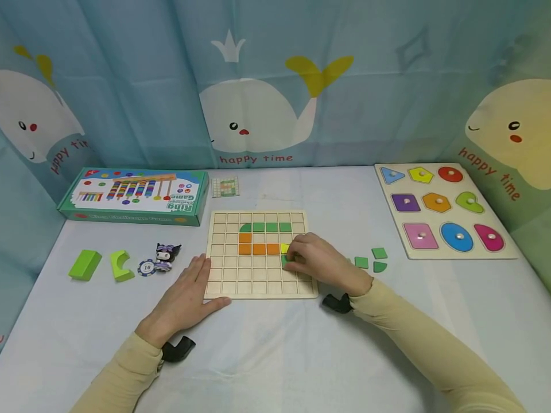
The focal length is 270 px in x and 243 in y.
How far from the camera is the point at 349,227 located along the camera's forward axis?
627 millimetres

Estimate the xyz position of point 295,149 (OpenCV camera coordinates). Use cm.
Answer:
(4.7, -15.7, 67.5)

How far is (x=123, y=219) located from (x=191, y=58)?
396 millimetres

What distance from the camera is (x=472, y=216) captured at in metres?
0.660

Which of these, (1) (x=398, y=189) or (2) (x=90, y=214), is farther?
(1) (x=398, y=189)

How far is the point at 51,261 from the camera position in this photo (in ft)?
1.770

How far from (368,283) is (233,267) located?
0.257 meters

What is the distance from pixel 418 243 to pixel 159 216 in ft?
1.851

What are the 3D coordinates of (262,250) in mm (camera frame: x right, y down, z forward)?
(-28, 105, 578)

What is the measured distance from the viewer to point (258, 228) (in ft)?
2.013

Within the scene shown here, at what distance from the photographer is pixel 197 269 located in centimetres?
52.0

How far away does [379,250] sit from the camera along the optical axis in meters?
0.595

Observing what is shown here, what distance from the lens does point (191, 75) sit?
0.470 metres

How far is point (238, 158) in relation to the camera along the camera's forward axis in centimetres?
68.7

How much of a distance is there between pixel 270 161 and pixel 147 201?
322 millimetres

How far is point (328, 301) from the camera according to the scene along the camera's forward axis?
49.8cm

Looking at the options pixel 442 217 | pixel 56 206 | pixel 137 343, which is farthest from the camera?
pixel 442 217

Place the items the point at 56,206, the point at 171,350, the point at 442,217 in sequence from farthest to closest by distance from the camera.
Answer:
1. the point at 442,217
2. the point at 56,206
3. the point at 171,350

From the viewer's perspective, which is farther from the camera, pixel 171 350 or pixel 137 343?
pixel 171 350

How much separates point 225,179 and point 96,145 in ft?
1.122

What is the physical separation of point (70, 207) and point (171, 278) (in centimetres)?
30.0

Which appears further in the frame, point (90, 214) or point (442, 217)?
point (442, 217)

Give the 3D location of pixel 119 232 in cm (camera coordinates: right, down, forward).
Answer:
(-35.3, 6.7, 58.9)
